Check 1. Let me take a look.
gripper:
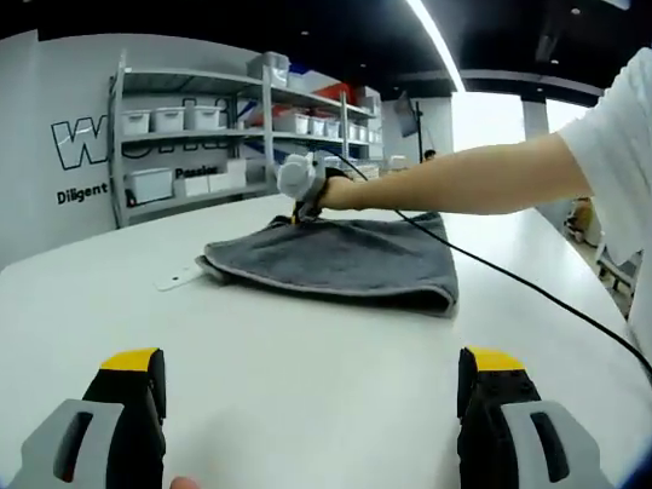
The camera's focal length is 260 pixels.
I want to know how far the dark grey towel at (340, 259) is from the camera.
348 mm

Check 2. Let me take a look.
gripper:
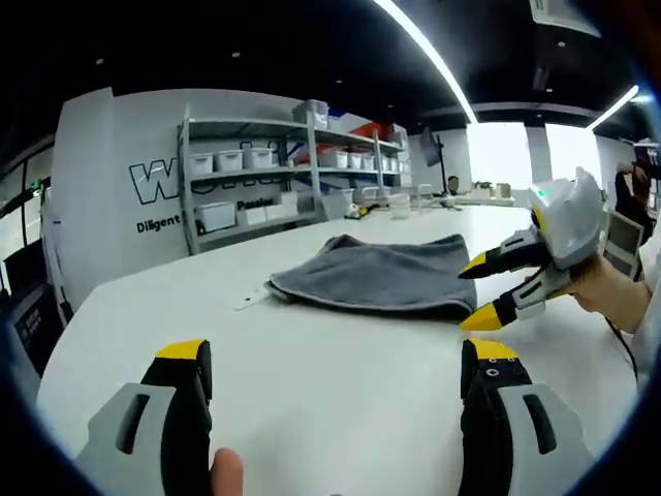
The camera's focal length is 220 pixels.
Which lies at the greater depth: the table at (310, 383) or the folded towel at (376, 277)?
the folded towel

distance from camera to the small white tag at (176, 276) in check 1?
326 mm

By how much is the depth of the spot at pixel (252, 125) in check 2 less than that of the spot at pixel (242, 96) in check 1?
656 mm

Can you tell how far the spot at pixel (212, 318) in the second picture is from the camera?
291 mm

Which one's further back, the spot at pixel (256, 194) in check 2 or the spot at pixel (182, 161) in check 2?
the spot at pixel (256, 194) in check 2

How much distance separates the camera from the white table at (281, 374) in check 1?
168 mm

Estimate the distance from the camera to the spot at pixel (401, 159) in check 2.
4854 mm

